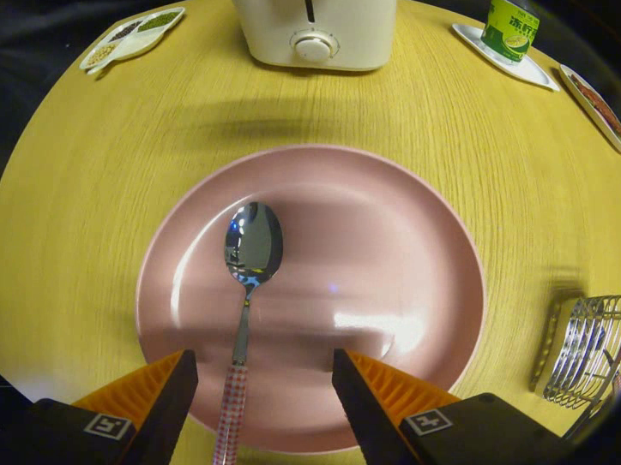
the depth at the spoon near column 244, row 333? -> 15.3 centimetres
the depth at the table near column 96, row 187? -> 19.5 centimetres
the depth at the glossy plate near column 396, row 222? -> 17.1 centimetres
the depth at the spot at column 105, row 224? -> 18.6 centimetres
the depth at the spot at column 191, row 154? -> 19.7 centimetres
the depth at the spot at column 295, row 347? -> 15.7 centimetres
